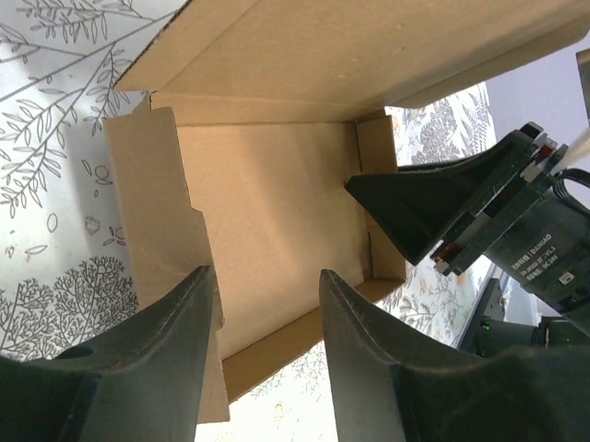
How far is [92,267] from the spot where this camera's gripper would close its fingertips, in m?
0.08

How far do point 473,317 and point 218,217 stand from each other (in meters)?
0.43

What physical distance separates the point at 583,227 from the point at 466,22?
5.52 inches

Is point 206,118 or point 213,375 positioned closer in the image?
point 213,375

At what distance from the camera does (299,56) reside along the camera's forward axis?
159mm

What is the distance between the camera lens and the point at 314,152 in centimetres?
28.5

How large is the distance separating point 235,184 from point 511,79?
566mm

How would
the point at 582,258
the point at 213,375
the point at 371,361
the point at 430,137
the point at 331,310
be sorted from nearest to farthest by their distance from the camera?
the point at 371,361 → the point at 331,310 → the point at 213,375 → the point at 582,258 → the point at 430,137

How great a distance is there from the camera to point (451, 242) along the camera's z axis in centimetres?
26.5

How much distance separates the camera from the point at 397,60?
20.0 centimetres

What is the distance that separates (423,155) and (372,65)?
0.25m

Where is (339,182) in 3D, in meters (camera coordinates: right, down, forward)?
(0.034, -0.029, 0.307)

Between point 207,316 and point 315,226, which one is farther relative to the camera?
point 315,226

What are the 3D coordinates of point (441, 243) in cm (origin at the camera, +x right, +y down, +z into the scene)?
(9.9, 1.5, 27.5)

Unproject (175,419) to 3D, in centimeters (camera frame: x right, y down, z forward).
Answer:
(-2.8, 4.6, 8.9)

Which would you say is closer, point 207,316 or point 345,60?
point 207,316

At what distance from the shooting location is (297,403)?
0.27 metres

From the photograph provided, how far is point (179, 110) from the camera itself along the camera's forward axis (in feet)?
0.58

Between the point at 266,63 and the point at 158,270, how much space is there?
95 millimetres

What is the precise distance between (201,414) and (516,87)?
2.169 ft

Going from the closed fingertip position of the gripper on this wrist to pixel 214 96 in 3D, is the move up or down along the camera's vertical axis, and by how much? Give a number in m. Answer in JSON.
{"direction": "up", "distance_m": 0.075}

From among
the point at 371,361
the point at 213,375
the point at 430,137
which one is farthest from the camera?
the point at 430,137

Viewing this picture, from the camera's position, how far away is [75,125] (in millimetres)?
163

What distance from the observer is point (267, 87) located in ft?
0.60

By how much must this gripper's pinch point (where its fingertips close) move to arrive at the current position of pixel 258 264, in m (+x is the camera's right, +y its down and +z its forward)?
(-0.012, 0.006, 0.092)

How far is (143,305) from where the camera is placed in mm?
167

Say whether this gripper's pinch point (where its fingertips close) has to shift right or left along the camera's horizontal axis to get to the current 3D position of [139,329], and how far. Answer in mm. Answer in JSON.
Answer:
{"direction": "left", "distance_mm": 24}
